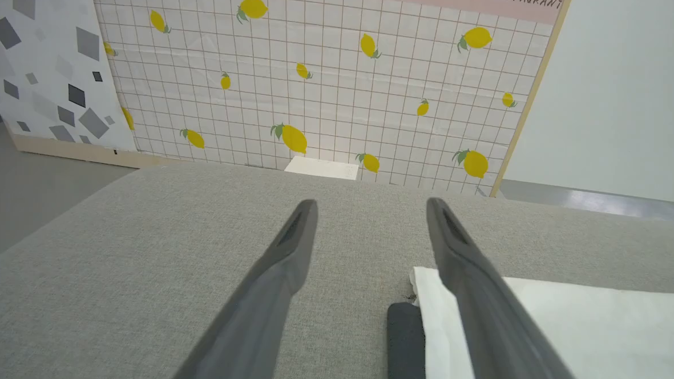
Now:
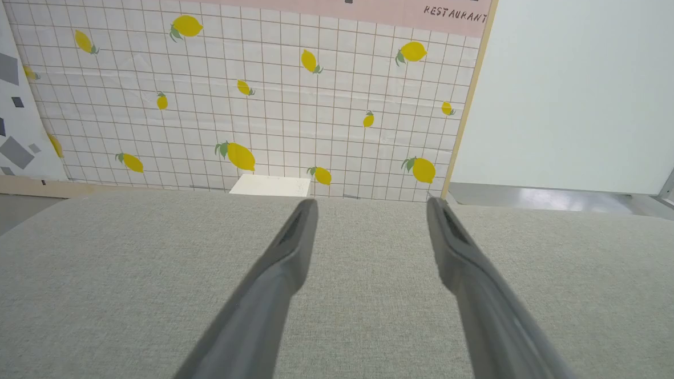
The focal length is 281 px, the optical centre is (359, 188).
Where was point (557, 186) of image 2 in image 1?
[620, 191]
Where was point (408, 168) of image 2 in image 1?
[459, 161]
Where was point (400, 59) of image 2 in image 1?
[463, 45]
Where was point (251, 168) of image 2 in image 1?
[303, 151]
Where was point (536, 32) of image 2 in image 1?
[614, 21]
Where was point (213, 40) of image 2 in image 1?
[276, 23]
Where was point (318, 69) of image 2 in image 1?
[377, 54]
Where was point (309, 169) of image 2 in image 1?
[358, 155]
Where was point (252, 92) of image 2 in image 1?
[310, 75]
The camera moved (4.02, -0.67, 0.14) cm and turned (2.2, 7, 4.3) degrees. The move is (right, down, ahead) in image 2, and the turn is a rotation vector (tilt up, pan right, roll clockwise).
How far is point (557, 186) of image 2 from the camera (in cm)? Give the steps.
Same point in image 1: (620, 191)
Lens distortion: too large to triangulate
Estimated depth ≈ 122.5 cm
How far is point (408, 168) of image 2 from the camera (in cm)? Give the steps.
Same point in image 1: (459, 161)
Lens distortion: small
Corrected for the turn = (459, 161) rotated by (-2.2, -7, -4.3) degrees = (420, 167)
Disparity in x = 420 - 408 = 12 px
Pixels from centre = 420 - 359 = 61 px
Depth = (focal length * move right - pixels from centre * move ahead) / disparity = (281 * 4.02 - 61 * 0.14) / 12 = (1129.62 - 8.54) / 12 = 1121.08 / 12 = 93.4 cm
